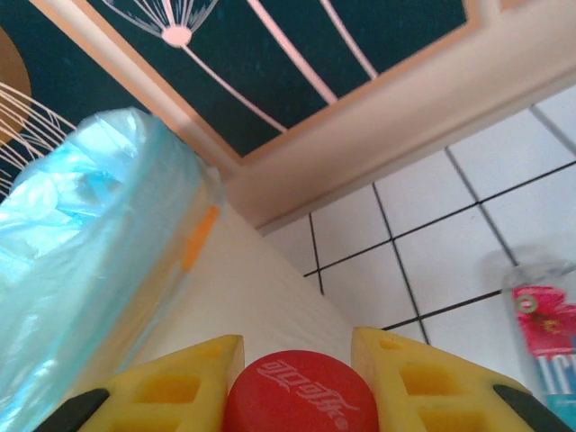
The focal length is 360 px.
is pixel (334, 334) closer than 7 inches to the camera
Write 1 for yes and 0 for no.
Answer:
0
is pixel (47, 373) closer than 8 inches to the camera
Write 1 for yes and 0 for no.
Answer:
1
is pixel (355, 38) closer than 27 inches to the camera
Write 1 for yes and 0 for no.
Answer:
1
is the red-capped bottle near (299, 398) closer than 5 inches to the camera
Write 1 for yes and 0 for no.
Answer:
1
is the blue-green bag liner near (81, 234) closer than 2.1 inches to the camera
Write 1 for yes and 0 for no.
Answer:
0
is pixel (211, 251) closer than 13 inches to the camera
Write 1 for yes and 0 for no.
Answer:
1
distance from camera to pixel (439, 367)? No need to be exact.
Answer:
The distance between the camera and pixel (439, 367) comes out to 3 inches.
What distance is pixel (370, 184) from the camera at? No need to be exact.
Answer:
Pixel (370, 184) is at a depth of 19 inches.
